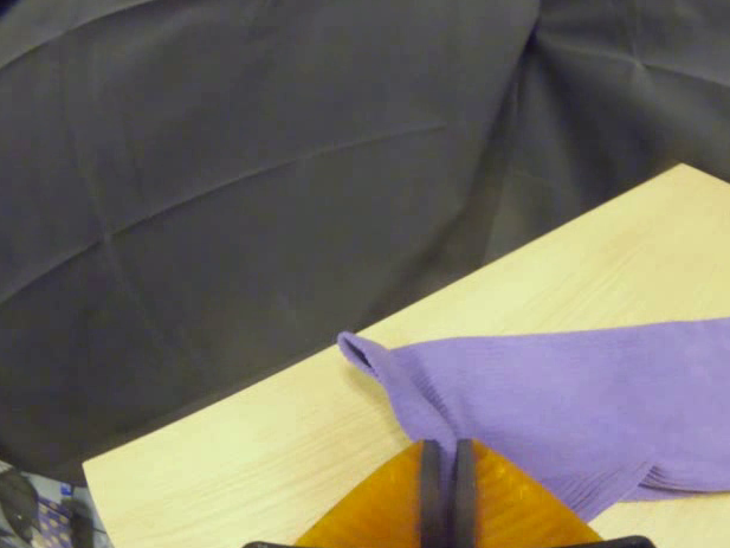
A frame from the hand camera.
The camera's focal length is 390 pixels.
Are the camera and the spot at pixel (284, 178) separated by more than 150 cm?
No.
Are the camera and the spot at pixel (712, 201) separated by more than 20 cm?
Yes.
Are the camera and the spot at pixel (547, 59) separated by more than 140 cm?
No.
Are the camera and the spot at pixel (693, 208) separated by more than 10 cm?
Yes.
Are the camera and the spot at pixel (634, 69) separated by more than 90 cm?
No.
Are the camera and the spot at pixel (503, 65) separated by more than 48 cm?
Yes.
